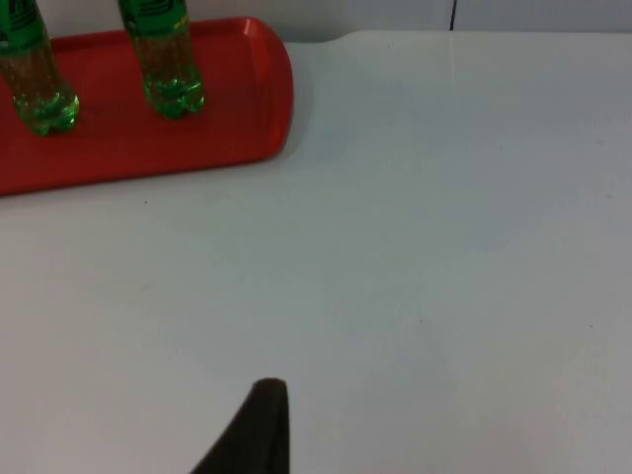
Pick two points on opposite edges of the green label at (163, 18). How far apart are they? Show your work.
Actual span ≈ 5.7 cm
Endpoints: (122, 18), (187, 18)
Span in pixels = 187 − 122 = 65 px
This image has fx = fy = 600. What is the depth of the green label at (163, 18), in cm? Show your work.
Depth = focal length × actual span / span in pixels = 600 × 5.7 / 65 = 52.6 cm
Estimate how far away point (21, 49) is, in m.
0.548
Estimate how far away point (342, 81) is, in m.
0.671
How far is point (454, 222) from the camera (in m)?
0.529
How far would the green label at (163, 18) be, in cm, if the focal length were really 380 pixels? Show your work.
Depth = focal length × actual span / span in pixels = 380 × 5.7 / 65 = 33.3 cm
